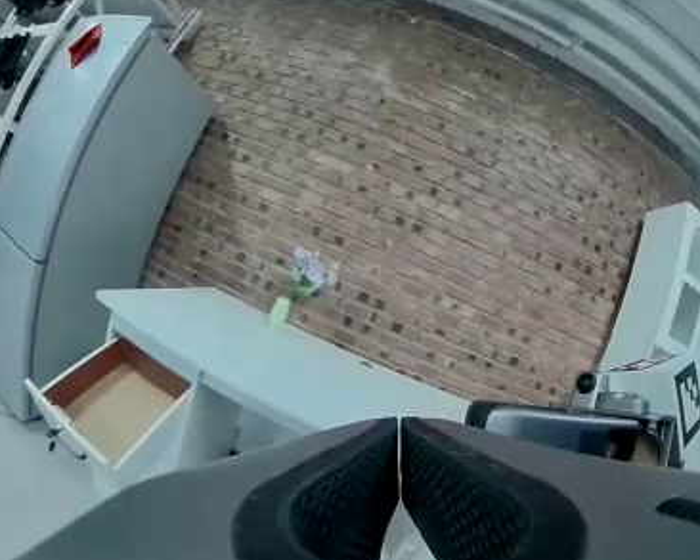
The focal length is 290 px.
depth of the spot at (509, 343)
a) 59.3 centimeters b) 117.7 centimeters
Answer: b
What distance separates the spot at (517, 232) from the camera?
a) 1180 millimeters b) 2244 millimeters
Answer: a
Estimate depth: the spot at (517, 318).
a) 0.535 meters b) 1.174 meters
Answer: b
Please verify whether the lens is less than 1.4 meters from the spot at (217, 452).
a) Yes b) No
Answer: a
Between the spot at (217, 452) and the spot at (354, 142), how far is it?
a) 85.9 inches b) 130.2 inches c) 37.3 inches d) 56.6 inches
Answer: d
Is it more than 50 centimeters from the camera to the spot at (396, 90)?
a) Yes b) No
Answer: a
